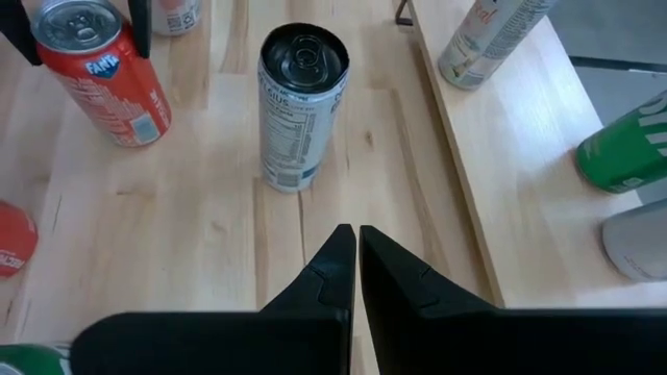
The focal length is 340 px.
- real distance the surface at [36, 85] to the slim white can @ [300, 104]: 12.0 in.
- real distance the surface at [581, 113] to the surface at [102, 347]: 19.0 in.
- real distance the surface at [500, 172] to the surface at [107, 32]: 13.8 in.
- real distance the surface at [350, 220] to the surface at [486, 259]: 5.1 in.
